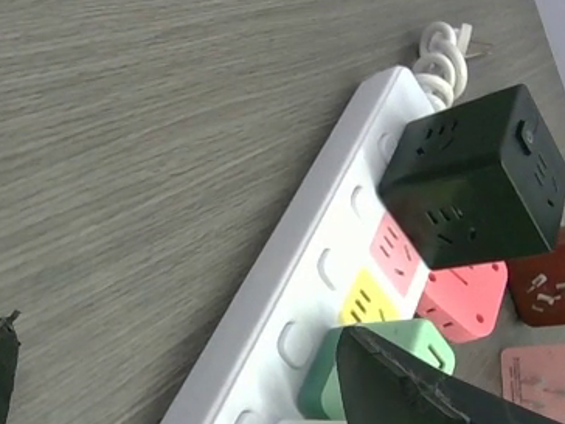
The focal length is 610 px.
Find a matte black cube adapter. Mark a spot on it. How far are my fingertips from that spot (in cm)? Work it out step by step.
Where the fingertips would meet: pixel (181, 334), depth ≈ 14.9 cm
Matte black cube adapter: pixel (475, 179), depth ≈ 25.6 cm
Forward = object depth − fingertip depth = 25.6 − 14.9 = 10.7 cm
Right of the fingertips ≈ 12.2 cm
Down from the fingertips ≈ -5.2 cm
Distance = √(forward² + right² + down²) = √(10.7² + 12.2² + (-5.2)²) = 17.0 cm
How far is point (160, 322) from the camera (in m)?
0.237
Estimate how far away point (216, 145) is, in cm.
27.2
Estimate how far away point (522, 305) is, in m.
0.424
